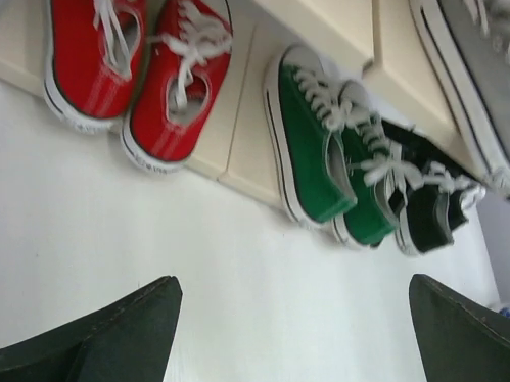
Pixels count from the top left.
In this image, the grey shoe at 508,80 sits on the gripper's right.
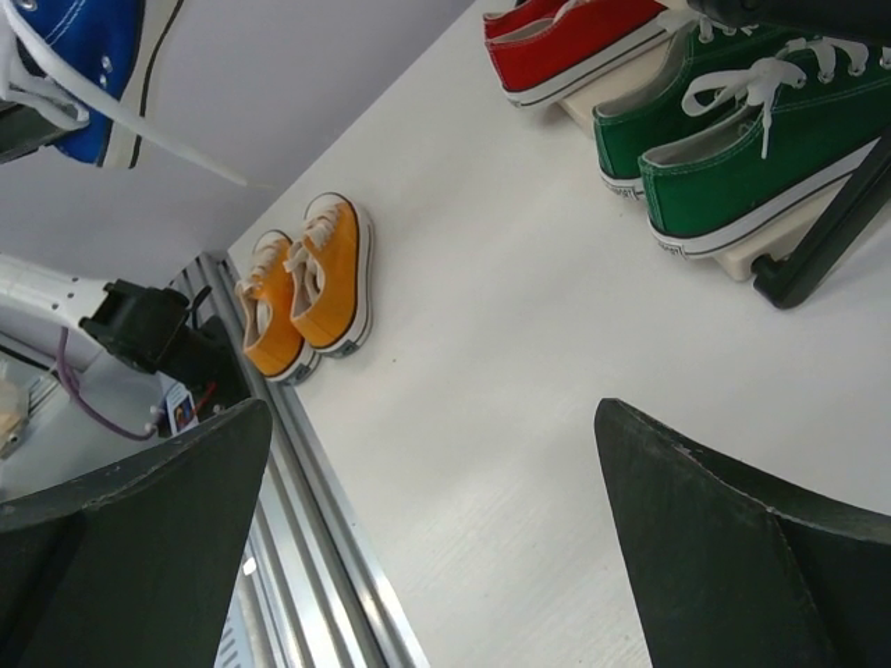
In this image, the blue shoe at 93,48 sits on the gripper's left.
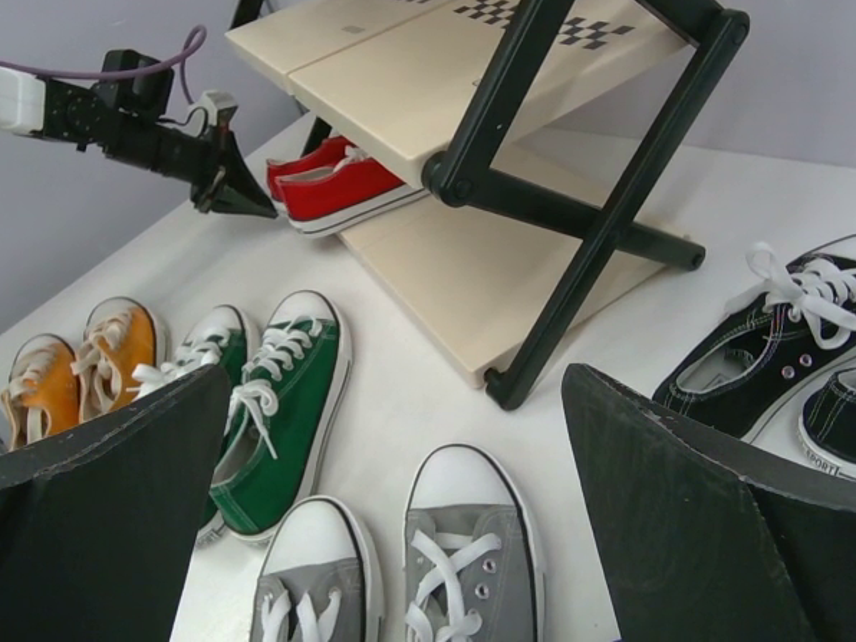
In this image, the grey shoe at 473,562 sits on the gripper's right.
